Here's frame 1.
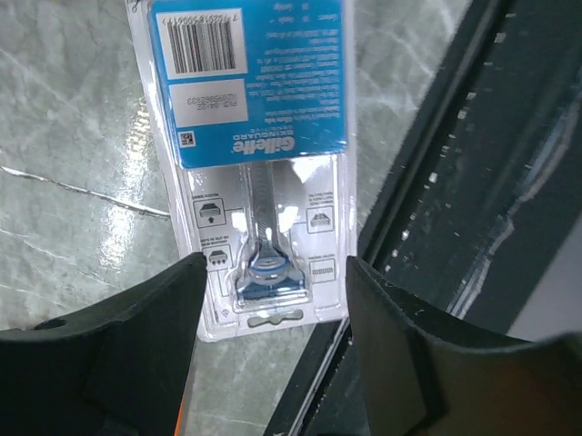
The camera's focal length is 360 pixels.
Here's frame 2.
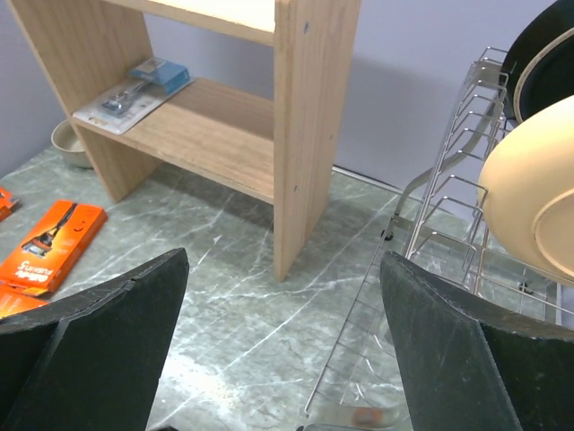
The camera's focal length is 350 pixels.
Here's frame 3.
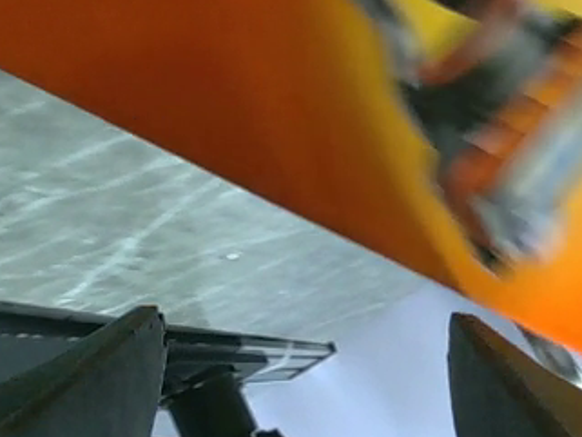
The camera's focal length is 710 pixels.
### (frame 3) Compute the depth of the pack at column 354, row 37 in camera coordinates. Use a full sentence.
The distance from the camera to the pack at column 354, row 37 is 4.8 inches.

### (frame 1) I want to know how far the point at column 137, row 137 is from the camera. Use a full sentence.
The point at column 137, row 137 is at a depth of 7.0 inches.

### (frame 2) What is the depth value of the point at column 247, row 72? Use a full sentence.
The point at column 247, row 72 has a depth from the camera of 29.9 inches.

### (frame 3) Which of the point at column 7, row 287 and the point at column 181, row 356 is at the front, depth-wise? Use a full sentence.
When the point at column 7, row 287 and the point at column 181, row 356 are compared by distance to the camera, the closer is the point at column 7, row 287.

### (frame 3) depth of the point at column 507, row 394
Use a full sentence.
The point at column 507, row 394 has a depth from the camera of 3.8 inches.

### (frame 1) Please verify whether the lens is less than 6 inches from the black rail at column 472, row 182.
no

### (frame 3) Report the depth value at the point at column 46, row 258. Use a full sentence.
The point at column 46, row 258 sits 12.2 inches from the camera.

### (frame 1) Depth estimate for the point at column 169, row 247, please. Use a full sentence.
The point at column 169, row 247 sits 7.9 inches from the camera.

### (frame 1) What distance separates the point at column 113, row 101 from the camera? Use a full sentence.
The estimated depth of the point at column 113, row 101 from the camera is 6.7 inches.

